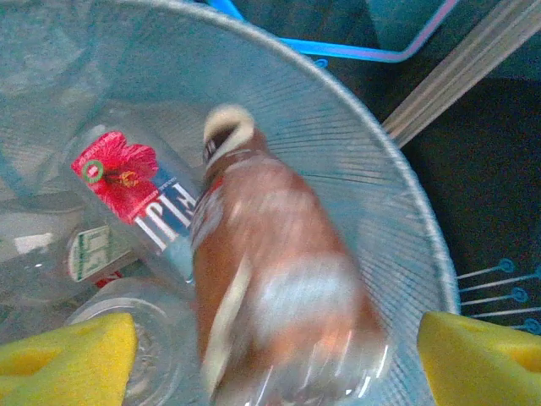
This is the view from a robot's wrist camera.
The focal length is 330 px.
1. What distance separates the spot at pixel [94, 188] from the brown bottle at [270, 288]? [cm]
approximately 12.8cm
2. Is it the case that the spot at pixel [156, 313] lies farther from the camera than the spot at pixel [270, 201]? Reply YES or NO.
YES
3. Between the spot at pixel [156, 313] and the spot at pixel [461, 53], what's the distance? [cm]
approximately 46.4cm
